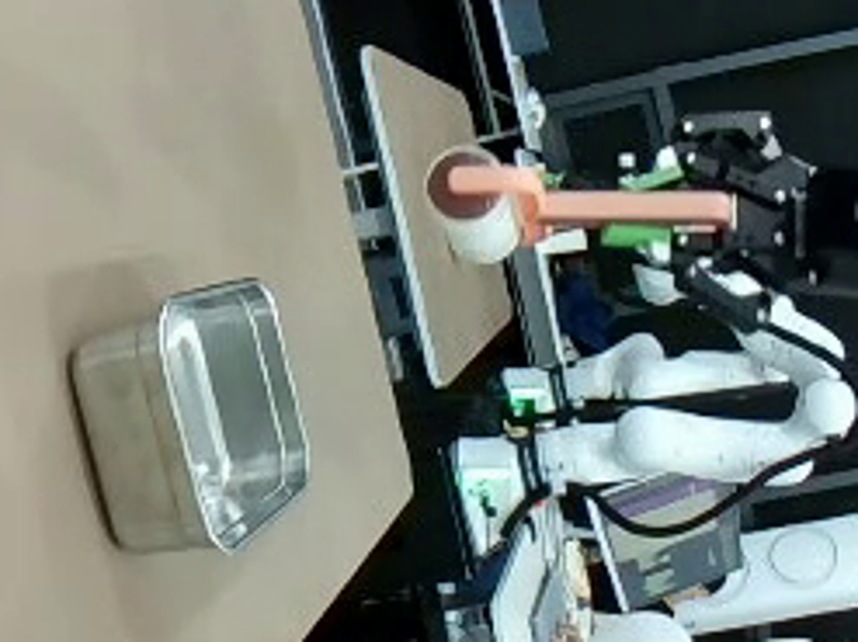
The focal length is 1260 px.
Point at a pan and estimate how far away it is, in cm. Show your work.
Position in the image: (196, 414)
Opposite edges: (162, 304), (222, 554)
Span in the image = sqrt((222 - 162)**2 + (554 - 304)**2) = 257 px
Real span ~ 11.8 cm
Depth = focal length * real span / span in the image = 1260 * 11.8 / 257 = 57.9 cm
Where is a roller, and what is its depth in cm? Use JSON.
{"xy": [481, 203], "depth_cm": 66.3}
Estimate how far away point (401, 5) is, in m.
4.135
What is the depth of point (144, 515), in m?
0.583
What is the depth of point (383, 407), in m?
1.181
